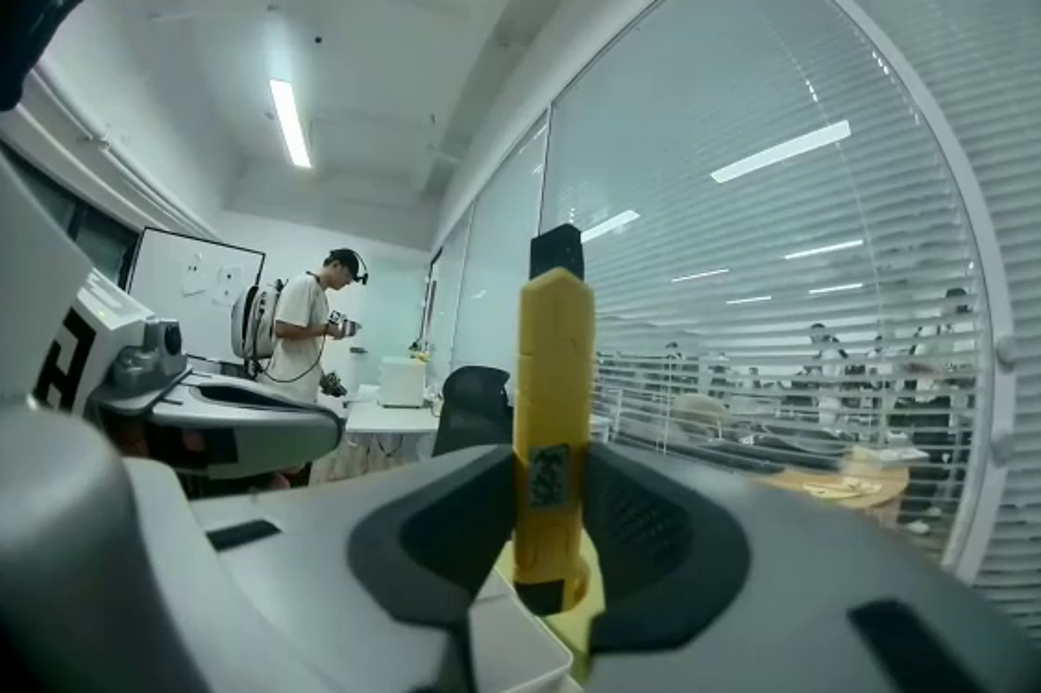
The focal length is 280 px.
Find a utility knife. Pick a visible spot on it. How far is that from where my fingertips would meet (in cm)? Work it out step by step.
Where the fingertips would meet: at (533, 439), depth ≈ 10.7 cm
Utility knife: at (555, 431), depth ≈ 9.6 cm
Forward = object depth - fingertip depth = 9.6 - 10.7 = -1.1 cm
Right of the fingertips ≈ 0.9 cm
Down from the fingertips ≈ -0.8 cm
Distance = √(forward² + right² + down²) = √((-1.1)² + 0.9² + (-0.8)²) = 1.6 cm
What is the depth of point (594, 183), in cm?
80.0
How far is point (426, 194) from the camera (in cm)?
354.8
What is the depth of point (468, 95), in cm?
211.0
